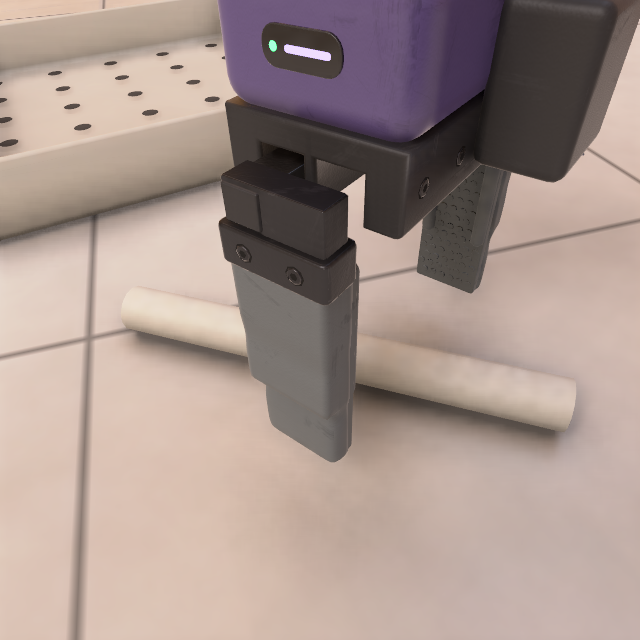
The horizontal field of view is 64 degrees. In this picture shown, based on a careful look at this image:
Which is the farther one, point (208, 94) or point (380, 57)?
point (208, 94)

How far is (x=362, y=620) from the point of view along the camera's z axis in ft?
0.52

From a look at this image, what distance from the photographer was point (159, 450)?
20.6cm

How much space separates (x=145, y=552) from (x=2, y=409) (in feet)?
0.33

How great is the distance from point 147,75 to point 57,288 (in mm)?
337

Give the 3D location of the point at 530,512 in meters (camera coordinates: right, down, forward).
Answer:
(0.075, 0.069, 0.183)

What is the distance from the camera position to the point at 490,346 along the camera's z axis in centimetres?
24.2

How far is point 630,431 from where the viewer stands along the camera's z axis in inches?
8.12

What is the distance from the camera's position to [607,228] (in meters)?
0.31

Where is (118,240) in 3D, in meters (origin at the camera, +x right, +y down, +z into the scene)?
(-0.124, -0.049, 0.316)

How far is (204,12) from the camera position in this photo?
59.6 cm

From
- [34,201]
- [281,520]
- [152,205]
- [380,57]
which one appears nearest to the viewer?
[380,57]

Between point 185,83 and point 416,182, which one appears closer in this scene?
point 416,182

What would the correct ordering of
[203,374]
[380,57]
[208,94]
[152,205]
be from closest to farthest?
[380,57]
[203,374]
[152,205]
[208,94]

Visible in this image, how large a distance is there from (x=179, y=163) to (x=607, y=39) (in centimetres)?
29.2

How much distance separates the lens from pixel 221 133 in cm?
34.3

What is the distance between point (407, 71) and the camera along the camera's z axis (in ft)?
0.29

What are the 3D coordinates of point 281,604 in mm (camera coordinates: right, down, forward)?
(-12, 91, 163)

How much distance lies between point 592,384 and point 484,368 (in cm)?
5.8

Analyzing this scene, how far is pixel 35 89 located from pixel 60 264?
0.31 metres

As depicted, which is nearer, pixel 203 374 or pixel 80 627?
pixel 80 627

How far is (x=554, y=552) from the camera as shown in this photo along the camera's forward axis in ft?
0.57

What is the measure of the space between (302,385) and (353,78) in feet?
0.26
